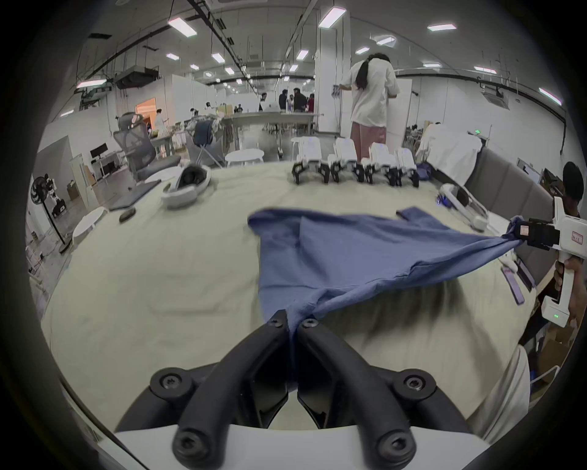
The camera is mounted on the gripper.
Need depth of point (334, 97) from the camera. 14.3 feet.
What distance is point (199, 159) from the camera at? 6.8 feet.
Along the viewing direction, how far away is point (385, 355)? 0.6 feet.
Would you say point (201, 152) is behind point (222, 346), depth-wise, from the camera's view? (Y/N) Y.
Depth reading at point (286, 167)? 2.8 feet.
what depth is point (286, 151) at 10.5 feet.
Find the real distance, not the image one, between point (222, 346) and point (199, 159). 8.4 feet.
